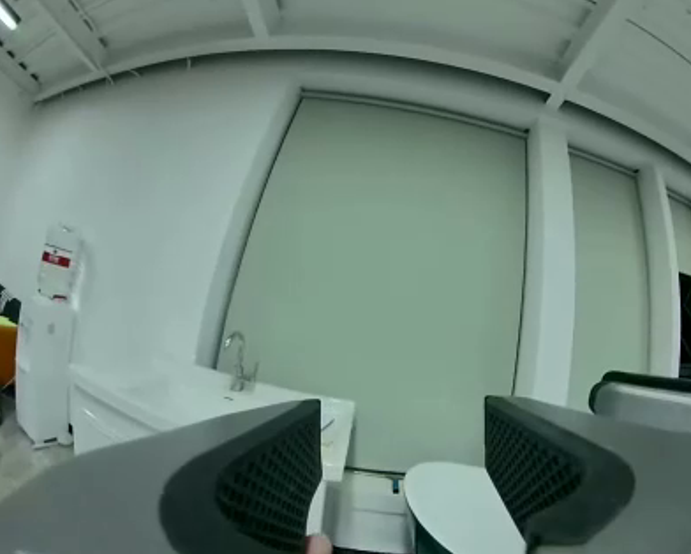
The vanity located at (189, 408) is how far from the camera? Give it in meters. It's about 1.020 meters away.
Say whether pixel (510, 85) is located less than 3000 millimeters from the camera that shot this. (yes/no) Yes.
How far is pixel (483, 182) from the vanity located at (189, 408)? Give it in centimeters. approx 182.7 centimeters
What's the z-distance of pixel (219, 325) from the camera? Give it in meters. It's 1.348 meters away.
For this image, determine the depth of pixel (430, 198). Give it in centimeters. It's about 135.4 centimeters away.
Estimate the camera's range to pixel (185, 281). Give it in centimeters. About 127.7 centimeters from the camera.
